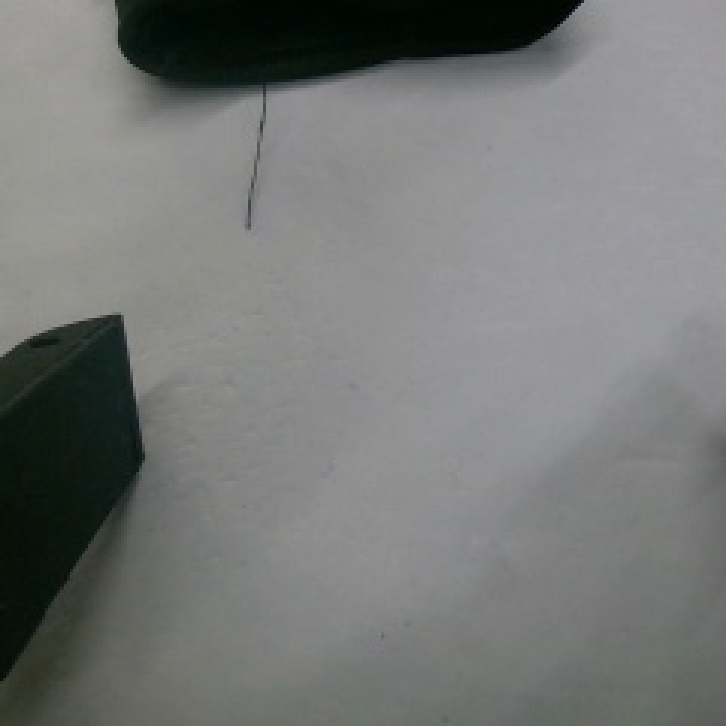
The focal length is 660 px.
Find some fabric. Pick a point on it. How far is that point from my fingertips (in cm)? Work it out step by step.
Where the fingertips would meet: at (458, 375), depth ~ 11.2 cm
Fabric: at (201, 40), depth ~ 12.7 cm
Forward = object depth - fingertip depth = 12.7 - 11.2 = 1.5 cm
Right of the fingertips ~ -4.8 cm
Down from the fingertips ~ -6.4 cm
Straight-line distance = sqrt(forward**2 + right**2 + down**2) = sqrt(1.5**2 + (-4.8)**2 + (-6.4)**2) = 8.1 cm
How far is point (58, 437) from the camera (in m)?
0.07
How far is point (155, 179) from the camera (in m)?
0.12
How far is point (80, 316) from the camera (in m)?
0.11
